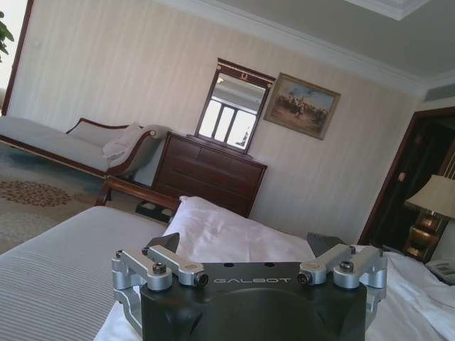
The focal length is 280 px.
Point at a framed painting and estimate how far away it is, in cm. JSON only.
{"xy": [301, 106], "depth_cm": 349.4}
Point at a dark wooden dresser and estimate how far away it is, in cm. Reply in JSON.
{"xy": [195, 167], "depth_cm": 313.0}
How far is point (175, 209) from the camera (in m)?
1.640
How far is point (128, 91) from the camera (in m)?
3.495
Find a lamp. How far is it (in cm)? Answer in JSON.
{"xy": [435, 198], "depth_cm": 223.8}
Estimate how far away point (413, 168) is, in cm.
340.0
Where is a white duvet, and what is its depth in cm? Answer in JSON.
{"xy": [416, 312], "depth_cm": 114.4}
